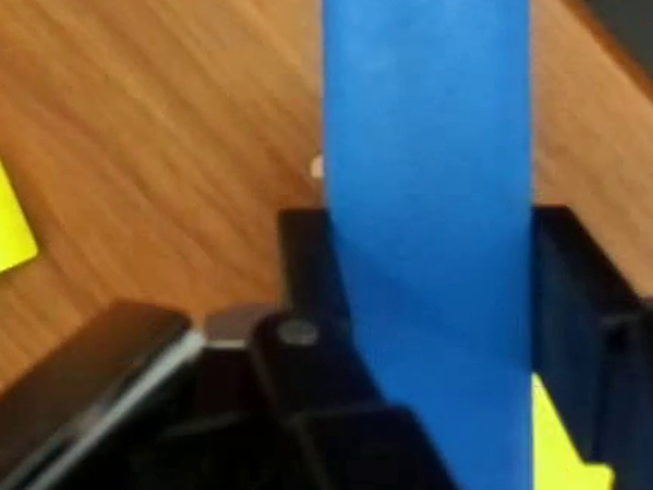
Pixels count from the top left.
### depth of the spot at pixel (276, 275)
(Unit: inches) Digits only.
12.0

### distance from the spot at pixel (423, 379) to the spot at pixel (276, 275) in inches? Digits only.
5.4

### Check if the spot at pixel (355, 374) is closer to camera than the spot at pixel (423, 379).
yep

